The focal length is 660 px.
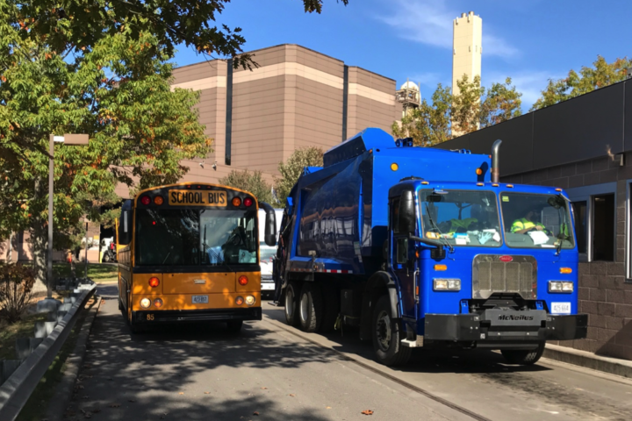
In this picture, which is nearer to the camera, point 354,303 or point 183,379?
point 183,379

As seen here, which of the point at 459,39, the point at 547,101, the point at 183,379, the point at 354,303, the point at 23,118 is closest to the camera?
the point at 183,379

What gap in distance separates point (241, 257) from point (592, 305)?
20.5 ft

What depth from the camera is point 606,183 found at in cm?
1086

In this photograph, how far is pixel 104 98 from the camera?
19828mm

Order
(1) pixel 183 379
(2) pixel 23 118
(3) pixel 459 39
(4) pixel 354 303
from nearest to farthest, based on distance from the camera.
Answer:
(1) pixel 183 379, (4) pixel 354 303, (2) pixel 23 118, (3) pixel 459 39

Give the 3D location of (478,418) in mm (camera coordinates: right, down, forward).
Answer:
(1613, 2065, 6488)

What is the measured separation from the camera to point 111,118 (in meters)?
20.4

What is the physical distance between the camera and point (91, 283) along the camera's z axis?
23031 millimetres

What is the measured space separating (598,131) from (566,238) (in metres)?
2.78

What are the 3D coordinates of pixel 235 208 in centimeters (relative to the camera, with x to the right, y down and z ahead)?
(-154, -4, 1255)

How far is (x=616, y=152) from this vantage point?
1056 centimetres

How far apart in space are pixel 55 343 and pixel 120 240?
484 cm

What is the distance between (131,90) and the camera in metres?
20.2

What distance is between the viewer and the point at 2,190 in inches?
885

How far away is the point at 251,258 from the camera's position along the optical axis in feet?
41.0

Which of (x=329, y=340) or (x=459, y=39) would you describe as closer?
(x=329, y=340)

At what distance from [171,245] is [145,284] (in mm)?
889

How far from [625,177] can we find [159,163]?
15.5 m

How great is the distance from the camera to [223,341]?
40.1 ft

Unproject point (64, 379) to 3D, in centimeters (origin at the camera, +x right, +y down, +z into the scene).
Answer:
(-296, 199, 771)

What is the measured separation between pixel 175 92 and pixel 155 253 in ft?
43.5
